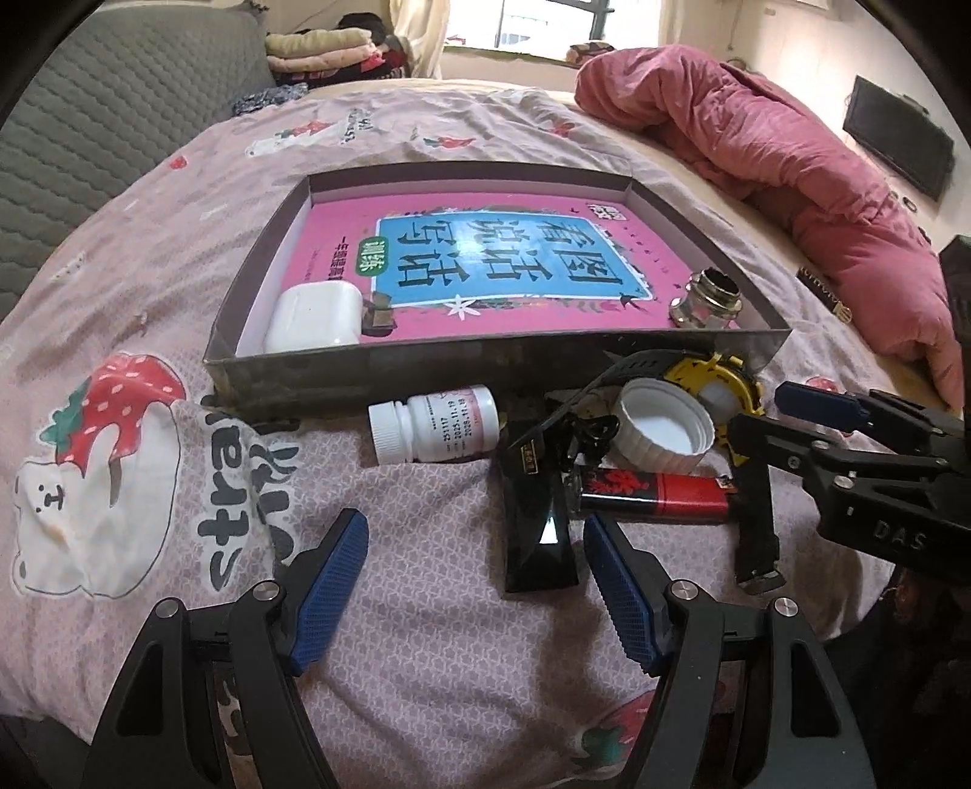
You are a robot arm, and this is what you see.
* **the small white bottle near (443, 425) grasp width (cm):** 2.5
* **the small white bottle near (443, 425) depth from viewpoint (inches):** 5.3
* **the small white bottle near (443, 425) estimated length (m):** 0.046
